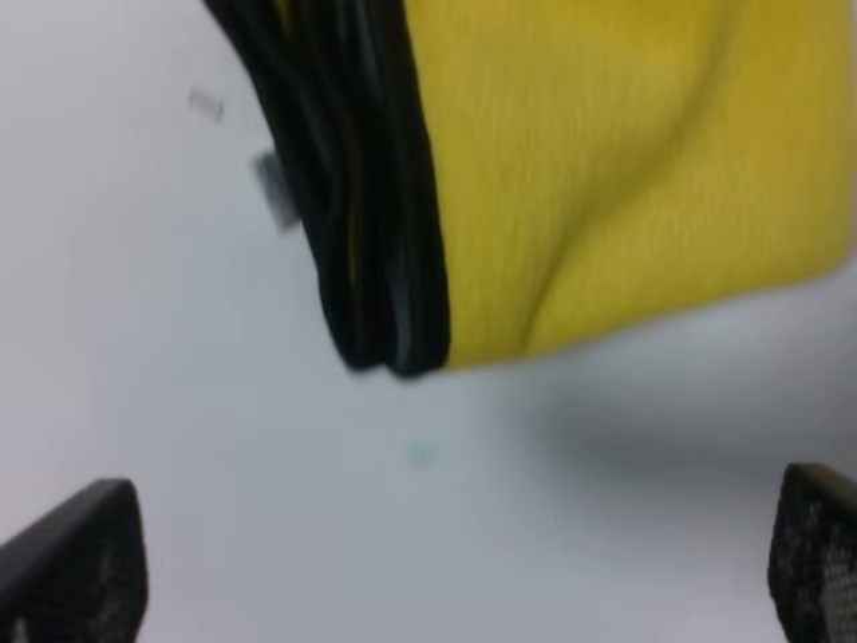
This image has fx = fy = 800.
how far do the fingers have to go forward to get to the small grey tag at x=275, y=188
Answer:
Counting only the direction the gripper points, the small grey tag at x=275, y=188 is ahead of the jaw tips by 13.6 cm.
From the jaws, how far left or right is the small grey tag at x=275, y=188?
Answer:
In the left-right direction, the small grey tag at x=275, y=188 is displaced from the claw by 4.8 cm to the left.
